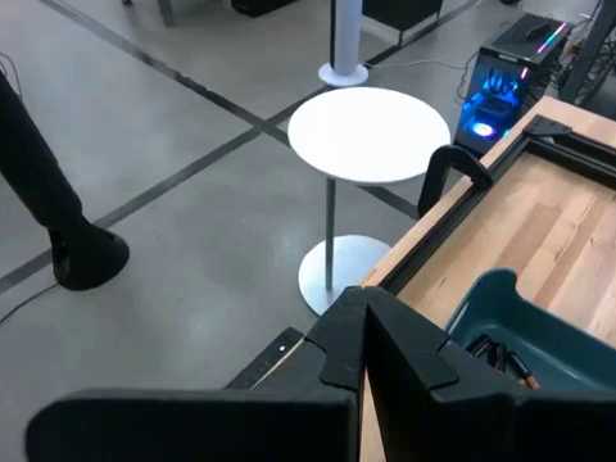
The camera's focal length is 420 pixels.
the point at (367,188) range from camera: 1874 mm
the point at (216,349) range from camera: 1374 mm
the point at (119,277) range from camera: 1567 mm
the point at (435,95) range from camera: 2499 mm
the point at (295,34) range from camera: 2977 mm
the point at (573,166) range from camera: 614 mm
